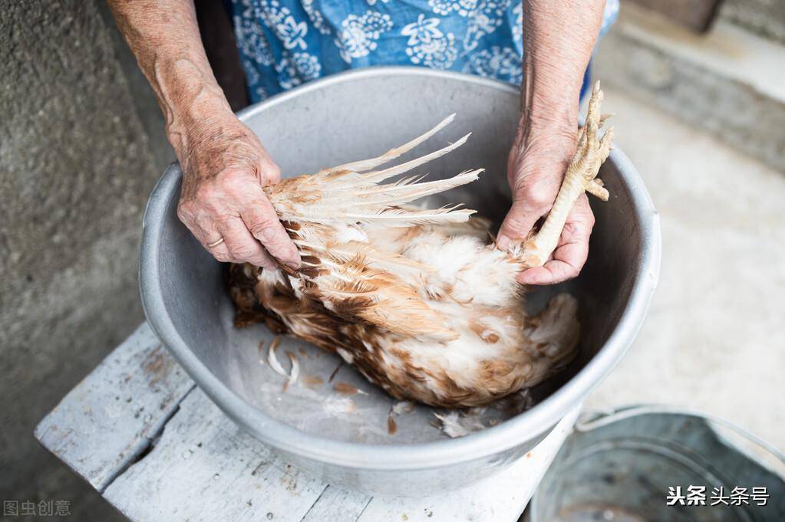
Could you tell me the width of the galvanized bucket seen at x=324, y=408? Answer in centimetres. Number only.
52
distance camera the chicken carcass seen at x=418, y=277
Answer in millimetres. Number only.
782
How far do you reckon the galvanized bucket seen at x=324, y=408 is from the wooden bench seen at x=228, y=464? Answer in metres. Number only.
0.12
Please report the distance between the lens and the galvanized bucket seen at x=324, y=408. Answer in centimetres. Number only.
82
